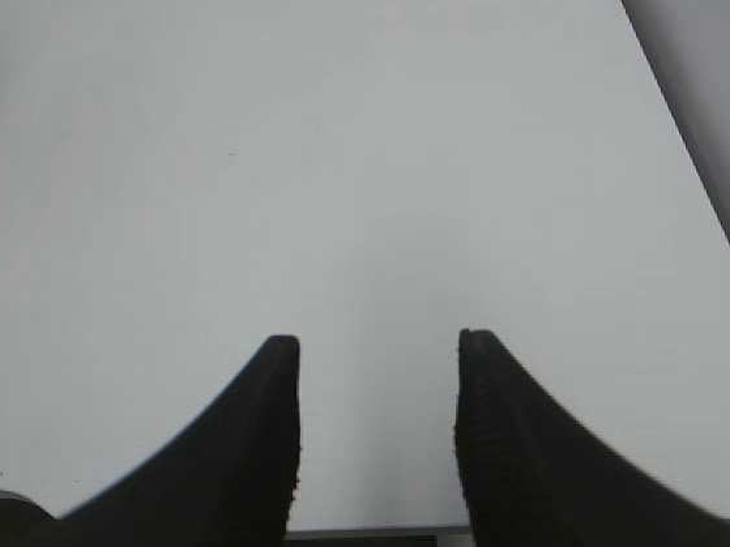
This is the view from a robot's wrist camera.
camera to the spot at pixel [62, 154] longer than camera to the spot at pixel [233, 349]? yes
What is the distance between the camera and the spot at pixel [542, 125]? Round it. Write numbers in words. forty-four centimetres
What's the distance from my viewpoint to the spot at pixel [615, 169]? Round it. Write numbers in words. forty-one centimetres
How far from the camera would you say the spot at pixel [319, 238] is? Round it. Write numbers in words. forty centimetres
